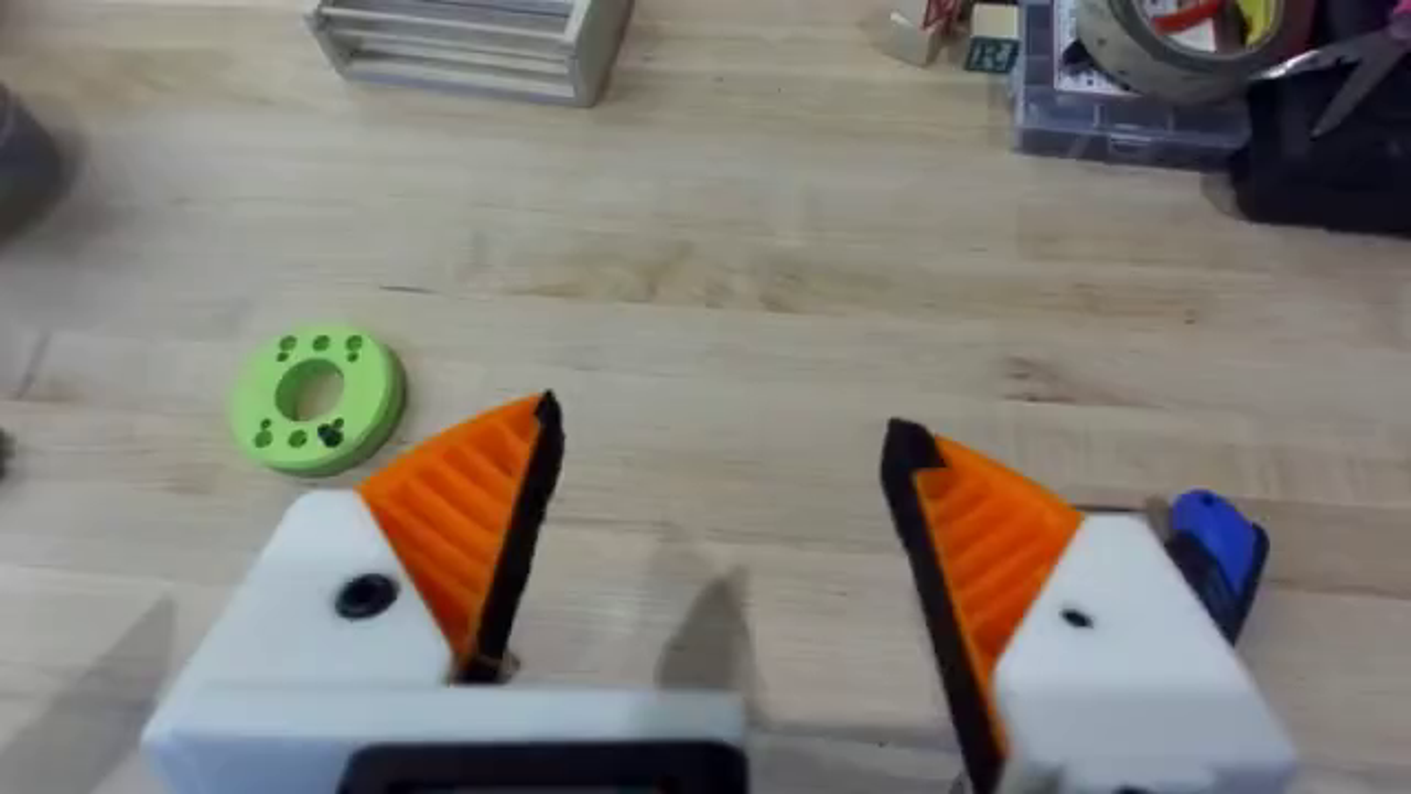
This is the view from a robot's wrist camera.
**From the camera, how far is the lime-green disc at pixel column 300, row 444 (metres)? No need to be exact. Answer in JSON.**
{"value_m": 0.44}

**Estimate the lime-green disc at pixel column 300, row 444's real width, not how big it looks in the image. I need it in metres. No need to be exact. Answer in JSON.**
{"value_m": 0.09}

